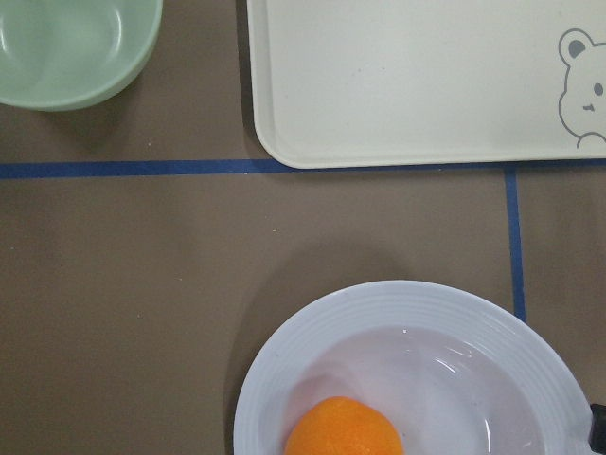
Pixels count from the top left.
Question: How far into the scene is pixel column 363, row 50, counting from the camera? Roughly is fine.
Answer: 331 mm.

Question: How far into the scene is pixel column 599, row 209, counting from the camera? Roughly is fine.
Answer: 365 mm.

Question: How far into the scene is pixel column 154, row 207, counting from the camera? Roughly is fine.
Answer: 303 mm.

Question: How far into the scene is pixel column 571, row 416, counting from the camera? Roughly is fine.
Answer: 316 mm.

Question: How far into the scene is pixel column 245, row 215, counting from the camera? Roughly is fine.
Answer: 314 mm.

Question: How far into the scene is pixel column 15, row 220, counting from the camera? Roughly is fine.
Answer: 288 mm.

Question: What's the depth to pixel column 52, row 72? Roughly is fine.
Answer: 284 mm.

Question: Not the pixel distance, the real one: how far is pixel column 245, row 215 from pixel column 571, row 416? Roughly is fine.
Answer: 276 mm.

